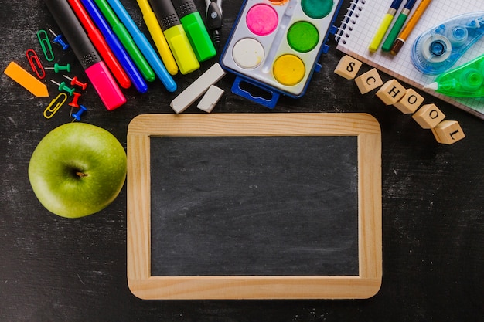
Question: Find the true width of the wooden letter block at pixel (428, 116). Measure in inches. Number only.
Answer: 0.8

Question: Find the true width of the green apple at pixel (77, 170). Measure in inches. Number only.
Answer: 3.1

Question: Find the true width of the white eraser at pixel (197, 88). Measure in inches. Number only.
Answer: 0.5

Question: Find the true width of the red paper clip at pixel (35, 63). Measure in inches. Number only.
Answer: 0.4

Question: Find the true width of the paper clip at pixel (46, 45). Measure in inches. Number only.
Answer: 0.3

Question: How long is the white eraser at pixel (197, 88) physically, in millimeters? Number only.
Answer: 54

